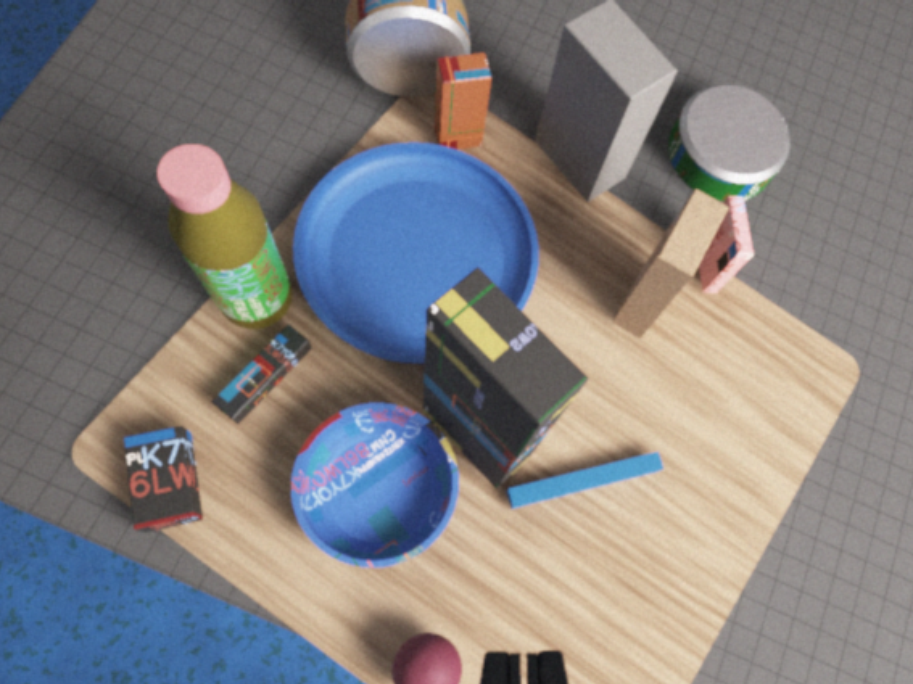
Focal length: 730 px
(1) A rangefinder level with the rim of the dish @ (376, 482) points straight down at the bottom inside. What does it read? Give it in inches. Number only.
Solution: 1.0
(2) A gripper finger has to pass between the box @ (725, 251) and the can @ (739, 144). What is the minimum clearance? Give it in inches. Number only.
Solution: 1.3
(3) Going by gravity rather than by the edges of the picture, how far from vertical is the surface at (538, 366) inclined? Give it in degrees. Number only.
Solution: 90
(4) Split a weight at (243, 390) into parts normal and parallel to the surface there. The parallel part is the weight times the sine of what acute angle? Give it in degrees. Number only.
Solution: 1
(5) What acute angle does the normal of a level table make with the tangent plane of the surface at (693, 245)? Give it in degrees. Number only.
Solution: 90
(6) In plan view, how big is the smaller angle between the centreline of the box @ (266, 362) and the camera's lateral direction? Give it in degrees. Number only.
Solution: 51
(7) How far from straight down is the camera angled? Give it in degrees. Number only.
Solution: 20
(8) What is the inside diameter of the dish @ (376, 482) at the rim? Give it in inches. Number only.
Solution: 3.6
